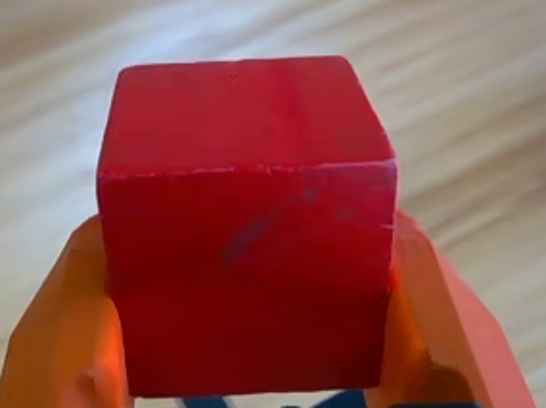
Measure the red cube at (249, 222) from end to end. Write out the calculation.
Actual size ≈ 5.4 cm
Edge pixels: (242, 62), (258, 391)
Size in the image = √((258 - 242)² + (391 - 62)²) = 329 px
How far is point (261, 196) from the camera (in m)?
0.103
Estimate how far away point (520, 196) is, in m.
0.344
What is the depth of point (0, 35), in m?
0.271
